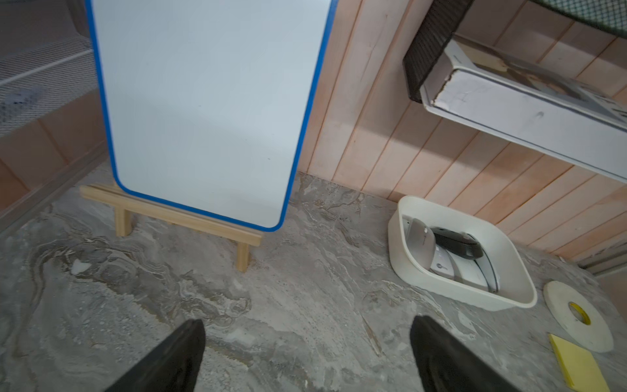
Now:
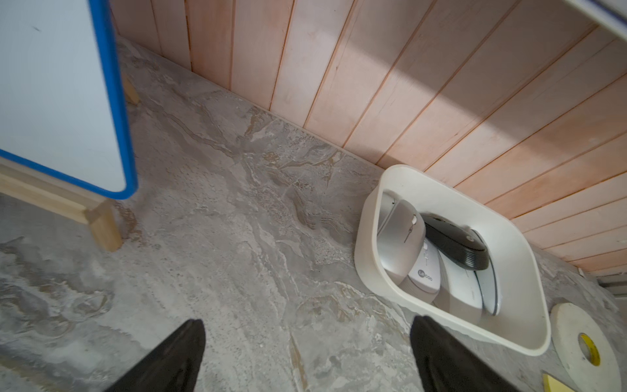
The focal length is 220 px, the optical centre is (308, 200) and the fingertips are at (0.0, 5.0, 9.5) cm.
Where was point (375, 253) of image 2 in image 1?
[409, 255]
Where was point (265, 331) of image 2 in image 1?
[346, 316]
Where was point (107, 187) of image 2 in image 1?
[266, 226]
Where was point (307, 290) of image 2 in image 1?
[365, 287]
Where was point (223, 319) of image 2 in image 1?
[318, 309]
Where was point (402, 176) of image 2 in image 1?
[411, 203]
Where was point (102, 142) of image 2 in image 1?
[273, 202]
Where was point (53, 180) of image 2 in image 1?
[237, 226]
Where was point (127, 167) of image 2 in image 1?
[283, 212]
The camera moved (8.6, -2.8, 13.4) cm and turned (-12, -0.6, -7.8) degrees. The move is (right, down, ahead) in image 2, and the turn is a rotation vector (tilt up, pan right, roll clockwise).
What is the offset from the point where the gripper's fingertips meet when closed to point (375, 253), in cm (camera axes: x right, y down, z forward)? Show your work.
In image 1: (409, 255)
Lens distortion: small, but non-square pixels can throw off triangulation
Depth by eye ≈ 22.7 cm
Right of the camera ≈ 7.0 cm
Down from the camera ≈ 5.2 cm
From the fingertips = (right, down, depth) - fingertips = (7.0, 5.2, 22.7) - (0.0, 5.0, 9.5) = (7.0, 0.2, 13.2) cm
Would closing now pinch that exact spot? no
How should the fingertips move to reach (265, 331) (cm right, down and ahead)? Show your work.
In image 1: (346, 316)
Lens distortion: small
Corrected for the turn = (346, 316) rotated by (12, 0.6, 7.8) degrees = (333, 266)
Disparity in x = 333 - 265 = 68 px
Pixels from centre = 333 - 308 = 25 px
Depth = (focal length * move right - pixels from centre * move ahead) / disparity = (220 * 8.6 - 25 * 13.4) / 68 = (1892 - 335) / 68 = 1557 / 68 = 22.9 cm
Right of the camera ≈ -4.4 cm
Down from the camera ≈ 12.8 cm
From the fingertips = (right, down, depth) - fingertips = (-4.4, 12.8, 22.9) - (0.0, 5.0, 9.5) = (-4.4, 7.8, 13.4) cm
Would closing now pinch that exact spot? no
